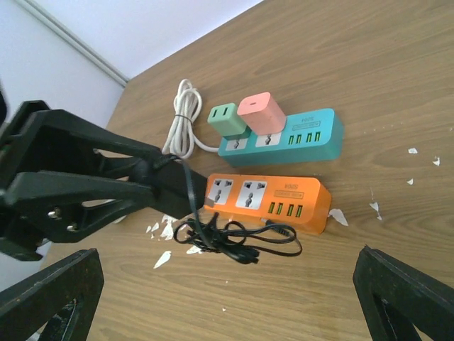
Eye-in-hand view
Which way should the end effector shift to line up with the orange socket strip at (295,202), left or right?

right

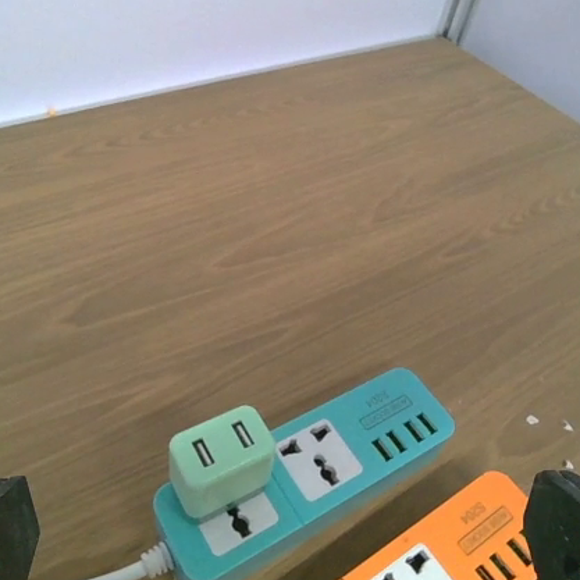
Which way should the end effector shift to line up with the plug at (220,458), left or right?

left

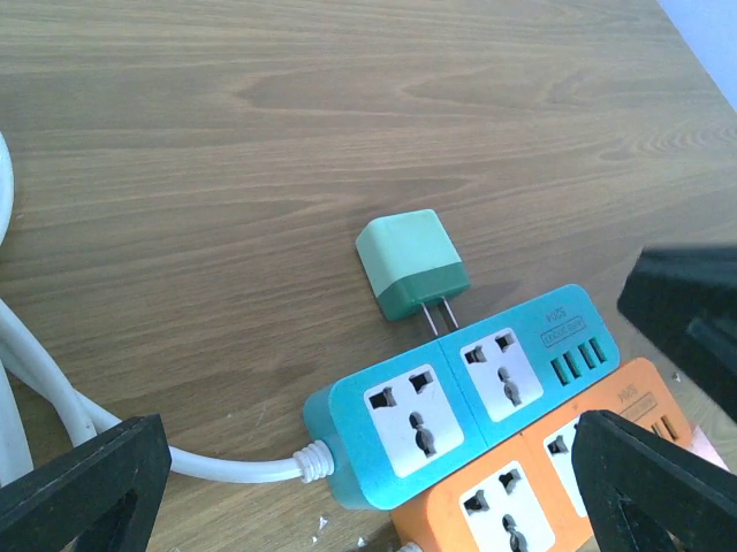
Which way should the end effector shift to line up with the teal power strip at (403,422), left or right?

right

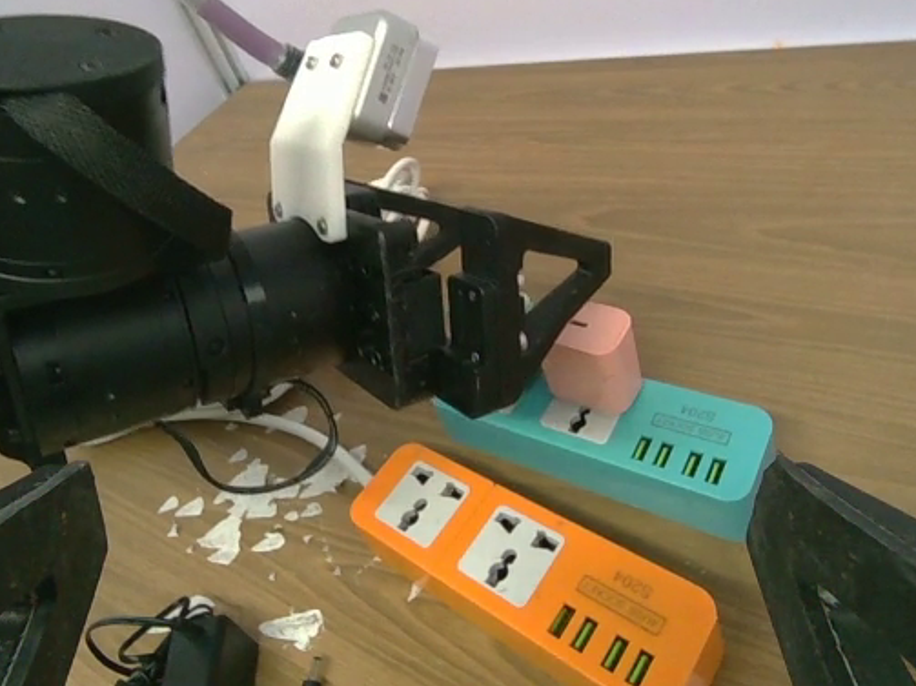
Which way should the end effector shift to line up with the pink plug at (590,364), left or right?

right

